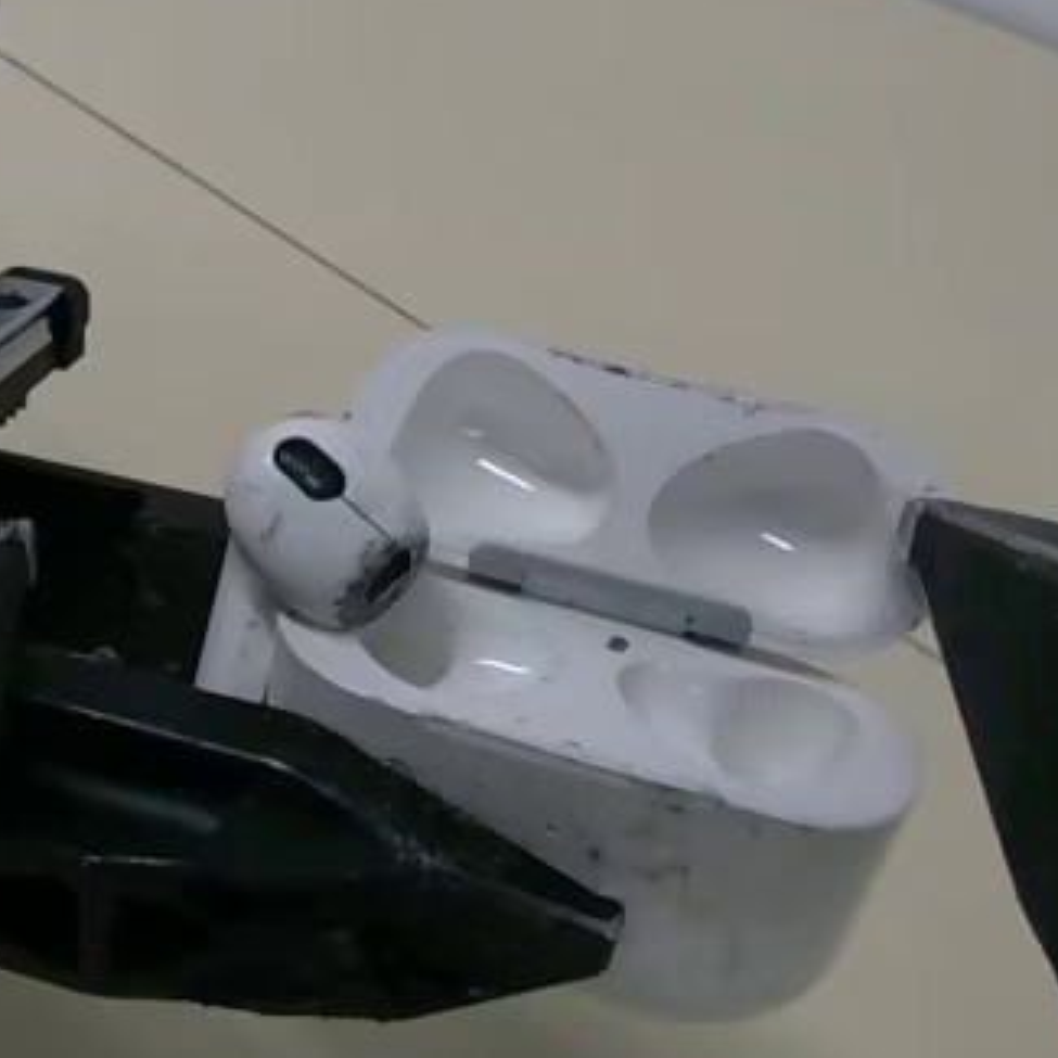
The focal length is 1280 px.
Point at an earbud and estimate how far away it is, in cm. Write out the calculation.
Location: (323, 512)
Edge pixels: (265, 430), (388, 607)
Size in pixels = sqrt((388 - 265)^2 + (607 - 430)^2) = 216 px
True size: about 1.7 cm
Distance = focal length * true size / size in pixels = 1280 * 1.7 / 216 = 10.1 cm
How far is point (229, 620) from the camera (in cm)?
10.8
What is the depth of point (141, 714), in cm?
9.9
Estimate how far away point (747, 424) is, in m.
0.11
